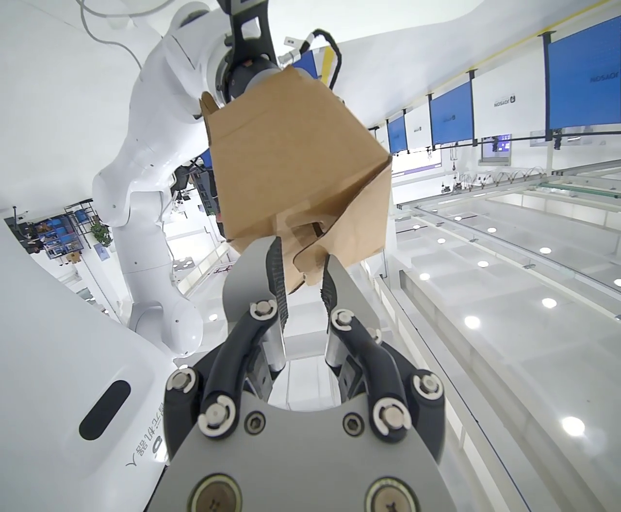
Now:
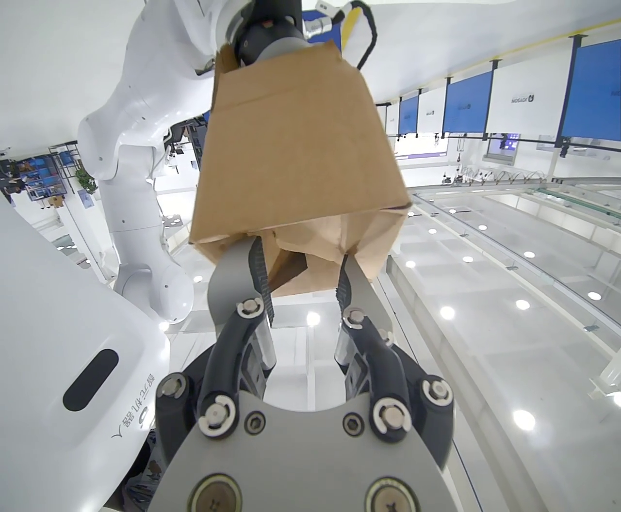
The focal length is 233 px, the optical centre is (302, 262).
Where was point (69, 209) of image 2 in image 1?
[86, 263]
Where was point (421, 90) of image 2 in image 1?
[405, 110]
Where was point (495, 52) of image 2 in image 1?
[469, 63]
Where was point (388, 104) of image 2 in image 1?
[376, 128]
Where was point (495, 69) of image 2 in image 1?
[473, 79]
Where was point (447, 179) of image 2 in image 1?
[446, 188]
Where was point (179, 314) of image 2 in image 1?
[189, 347]
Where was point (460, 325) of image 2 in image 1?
[488, 333]
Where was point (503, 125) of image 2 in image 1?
[491, 129]
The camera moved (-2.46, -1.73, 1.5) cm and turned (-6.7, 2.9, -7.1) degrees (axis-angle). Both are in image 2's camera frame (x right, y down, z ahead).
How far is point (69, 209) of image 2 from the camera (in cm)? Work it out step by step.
Match in image 1: (86, 263)
Lens distortion: too large to triangulate
Depth ≈ 517.9 cm
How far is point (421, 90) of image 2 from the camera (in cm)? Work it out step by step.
Match in image 1: (405, 110)
Lens distortion: too large to triangulate
Depth ≈ 449.7 cm
